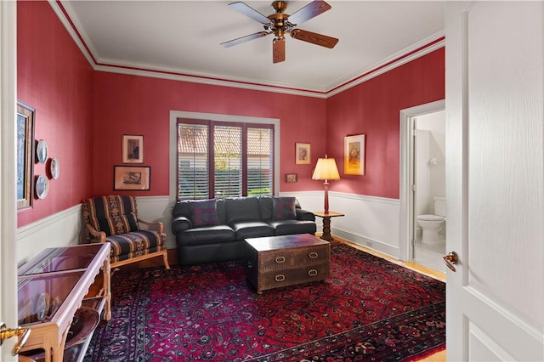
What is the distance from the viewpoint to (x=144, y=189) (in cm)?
465

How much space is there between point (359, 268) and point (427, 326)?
1.41 m

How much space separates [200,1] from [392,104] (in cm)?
308

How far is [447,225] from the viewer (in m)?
1.19

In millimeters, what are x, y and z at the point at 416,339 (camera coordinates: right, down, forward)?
(1167, 1276, 2254)

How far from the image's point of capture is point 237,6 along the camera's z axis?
8.18 feet

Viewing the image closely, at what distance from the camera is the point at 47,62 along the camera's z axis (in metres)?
2.51

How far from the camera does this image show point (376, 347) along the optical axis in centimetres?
214

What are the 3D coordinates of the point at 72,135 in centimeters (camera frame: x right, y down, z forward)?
(-241, -55, 338)

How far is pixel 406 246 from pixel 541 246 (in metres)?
3.72

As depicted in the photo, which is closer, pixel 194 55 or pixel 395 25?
pixel 395 25

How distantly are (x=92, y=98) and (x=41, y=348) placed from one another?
388 cm

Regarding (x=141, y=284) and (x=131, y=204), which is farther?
(x=131, y=204)

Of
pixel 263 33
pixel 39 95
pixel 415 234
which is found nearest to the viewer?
pixel 39 95

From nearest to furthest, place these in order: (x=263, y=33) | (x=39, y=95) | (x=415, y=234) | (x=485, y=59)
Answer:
(x=485, y=59)
(x=39, y=95)
(x=263, y=33)
(x=415, y=234)

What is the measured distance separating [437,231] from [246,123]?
13.5ft

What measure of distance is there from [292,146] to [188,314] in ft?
12.8

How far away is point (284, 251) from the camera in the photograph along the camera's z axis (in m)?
3.12

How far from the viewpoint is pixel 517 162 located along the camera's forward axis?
2.71ft

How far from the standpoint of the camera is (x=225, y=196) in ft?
17.1

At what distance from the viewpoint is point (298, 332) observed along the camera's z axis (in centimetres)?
233

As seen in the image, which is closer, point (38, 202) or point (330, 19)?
point (38, 202)

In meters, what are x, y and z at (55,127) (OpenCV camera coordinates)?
(-2.17, -0.53, 2.81)
